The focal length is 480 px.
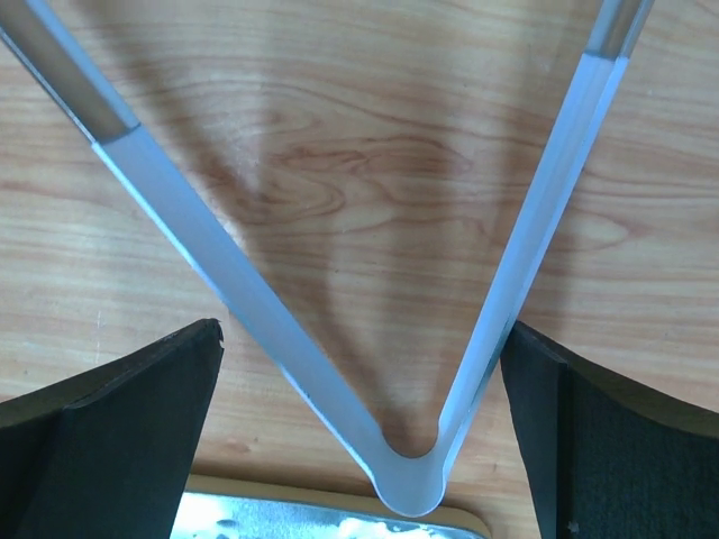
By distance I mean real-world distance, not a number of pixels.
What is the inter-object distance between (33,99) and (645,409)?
16.8 cm

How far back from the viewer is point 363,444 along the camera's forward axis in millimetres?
161

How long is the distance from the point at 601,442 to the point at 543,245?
6.5 centimetres

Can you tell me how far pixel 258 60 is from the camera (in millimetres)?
129

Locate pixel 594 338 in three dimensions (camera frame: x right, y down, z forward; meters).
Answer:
(0.076, 0.022, 0.153)

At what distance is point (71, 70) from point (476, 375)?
13.9 centimetres

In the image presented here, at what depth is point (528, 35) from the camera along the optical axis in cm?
12.0

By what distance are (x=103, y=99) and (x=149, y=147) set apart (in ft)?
0.05

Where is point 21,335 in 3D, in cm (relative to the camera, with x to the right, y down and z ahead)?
(-11.8, 2.3, 17.3)

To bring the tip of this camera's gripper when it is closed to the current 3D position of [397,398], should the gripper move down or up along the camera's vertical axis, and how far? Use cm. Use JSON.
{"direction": "down", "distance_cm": 2.6}

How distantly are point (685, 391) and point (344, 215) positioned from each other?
129 mm

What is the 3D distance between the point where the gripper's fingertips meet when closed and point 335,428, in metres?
0.03

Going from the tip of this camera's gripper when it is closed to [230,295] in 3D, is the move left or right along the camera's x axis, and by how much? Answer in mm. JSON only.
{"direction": "left", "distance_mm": 36}

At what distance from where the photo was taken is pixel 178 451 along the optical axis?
0.12m

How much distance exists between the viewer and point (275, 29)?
0.411 feet

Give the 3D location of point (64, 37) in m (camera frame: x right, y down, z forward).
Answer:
(-0.073, -0.057, 0.120)

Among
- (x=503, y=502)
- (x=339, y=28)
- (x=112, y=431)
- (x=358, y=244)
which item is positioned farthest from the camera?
(x=503, y=502)

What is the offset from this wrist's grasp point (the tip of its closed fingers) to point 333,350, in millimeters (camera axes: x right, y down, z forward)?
(-8, 9, 14)

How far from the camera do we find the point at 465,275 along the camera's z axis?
5.84 inches

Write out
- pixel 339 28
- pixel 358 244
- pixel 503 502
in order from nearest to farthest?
pixel 339 28
pixel 358 244
pixel 503 502

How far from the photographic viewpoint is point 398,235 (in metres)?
0.14

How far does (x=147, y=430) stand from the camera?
10.5 cm

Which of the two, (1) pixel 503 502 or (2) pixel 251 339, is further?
(1) pixel 503 502

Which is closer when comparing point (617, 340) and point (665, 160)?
point (665, 160)

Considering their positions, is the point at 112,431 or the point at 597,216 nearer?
the point at 112,431

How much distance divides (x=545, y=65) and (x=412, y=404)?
11.5 cm

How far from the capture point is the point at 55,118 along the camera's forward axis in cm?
14.0
